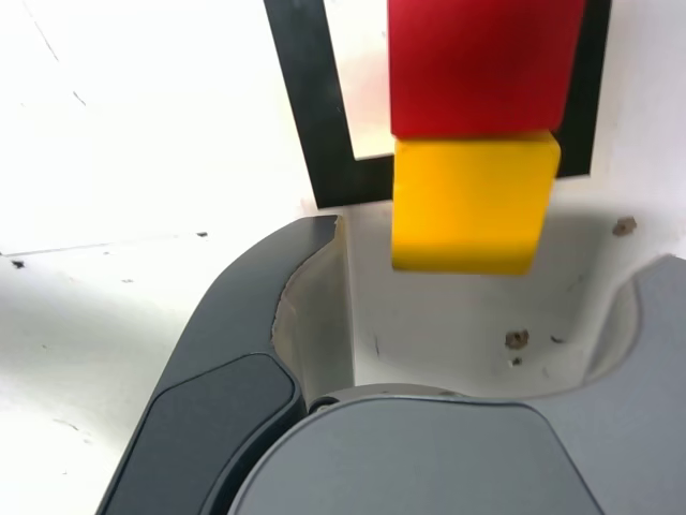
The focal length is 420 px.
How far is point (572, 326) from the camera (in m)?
0.179
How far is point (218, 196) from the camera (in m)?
0.166
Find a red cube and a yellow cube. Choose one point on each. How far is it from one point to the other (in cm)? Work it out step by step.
Red cube: at (481, 64), depth ~ 9.2 cm
Yellow cube: at (473, 202), depth ~ 11.2 cm
Difference in the image plane ~ 2.8 cm
Depth difference = 11.2 - 9.2 = 2.0 cm
Straight-line distance = sqrt(difference in the image plane**2 + depth difference**2) = sqrt(2.8**2 + 2.0**2) = 3.4 cm
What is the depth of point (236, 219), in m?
0.170
